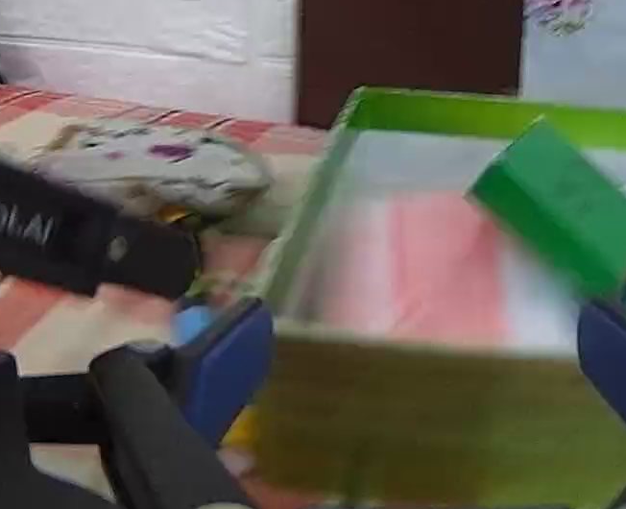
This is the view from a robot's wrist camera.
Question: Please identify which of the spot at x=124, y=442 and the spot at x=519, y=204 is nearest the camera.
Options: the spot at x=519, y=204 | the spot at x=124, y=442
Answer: the spot at x=124, y=442

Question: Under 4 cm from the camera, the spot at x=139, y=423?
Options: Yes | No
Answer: No

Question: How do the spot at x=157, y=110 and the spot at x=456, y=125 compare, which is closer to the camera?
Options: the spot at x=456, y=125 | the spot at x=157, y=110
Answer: the spot at x=456, y=125

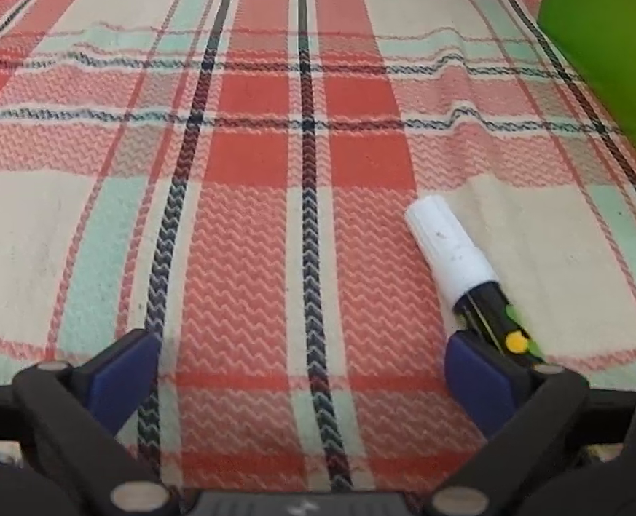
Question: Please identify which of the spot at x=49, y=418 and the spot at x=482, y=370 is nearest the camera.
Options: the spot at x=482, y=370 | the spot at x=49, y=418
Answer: the spot at x=49, y=418

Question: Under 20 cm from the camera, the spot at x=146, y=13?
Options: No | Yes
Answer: No

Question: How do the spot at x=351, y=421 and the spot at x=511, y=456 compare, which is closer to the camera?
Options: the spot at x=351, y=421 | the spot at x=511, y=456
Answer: the spot at x=511, y=456

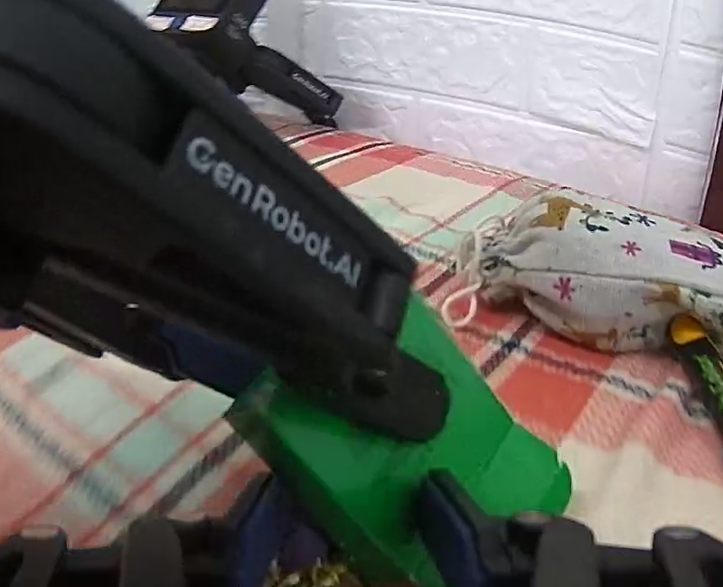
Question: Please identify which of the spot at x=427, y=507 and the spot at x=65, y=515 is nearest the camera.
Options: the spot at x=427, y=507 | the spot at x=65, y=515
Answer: the spot at x=427, y=507

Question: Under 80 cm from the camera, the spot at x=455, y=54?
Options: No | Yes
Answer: Yes

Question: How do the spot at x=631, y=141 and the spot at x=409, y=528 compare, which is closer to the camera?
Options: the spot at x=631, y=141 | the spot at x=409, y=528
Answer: the spot at x=409, y=528

